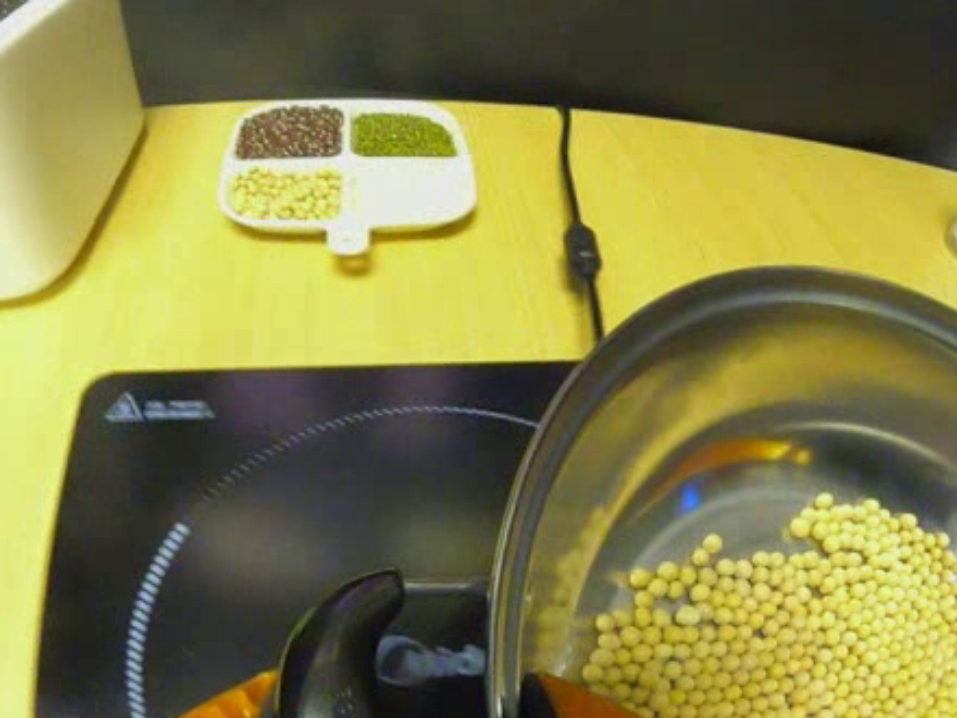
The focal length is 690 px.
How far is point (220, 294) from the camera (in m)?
0.350
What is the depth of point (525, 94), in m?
0.478
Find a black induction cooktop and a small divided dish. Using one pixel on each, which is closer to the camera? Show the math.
Black induction cooktop: at (268, 481), depth: about 22.9 cm
Small divided dish: at (296, 181), depth: about 39.8 cm
Comparison: 22.9 < 39.8
Closer to the camera: black induction cooktop
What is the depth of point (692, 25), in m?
0.409
